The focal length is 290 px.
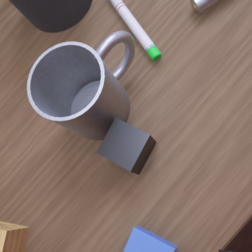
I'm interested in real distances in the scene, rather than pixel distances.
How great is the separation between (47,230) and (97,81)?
0.162 meters

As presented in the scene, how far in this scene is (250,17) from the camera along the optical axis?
29.4cm

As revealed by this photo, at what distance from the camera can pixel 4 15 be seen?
1.246ft

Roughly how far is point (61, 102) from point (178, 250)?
179 mm

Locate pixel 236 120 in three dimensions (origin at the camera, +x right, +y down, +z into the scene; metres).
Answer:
(0.104, -0.005, 0.274)

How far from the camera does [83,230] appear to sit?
287mm

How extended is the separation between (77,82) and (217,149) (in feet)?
0.510

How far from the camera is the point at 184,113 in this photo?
0.288 meters

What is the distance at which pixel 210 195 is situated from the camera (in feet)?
0.867

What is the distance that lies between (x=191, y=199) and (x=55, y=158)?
0.146 m

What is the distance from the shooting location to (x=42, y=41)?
0.354 metres

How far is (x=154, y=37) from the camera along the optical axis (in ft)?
1.038

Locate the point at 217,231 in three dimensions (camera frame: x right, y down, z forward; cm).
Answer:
(8.0, 9.3, 25.6)

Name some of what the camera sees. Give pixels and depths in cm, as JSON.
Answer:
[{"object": "cube", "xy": [127, 146], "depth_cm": 25.8}, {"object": "mug", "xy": [78, 84], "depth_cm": 31.0}, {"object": "marker", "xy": [136, 30], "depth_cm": 31.1}]

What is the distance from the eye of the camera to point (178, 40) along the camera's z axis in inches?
12.13
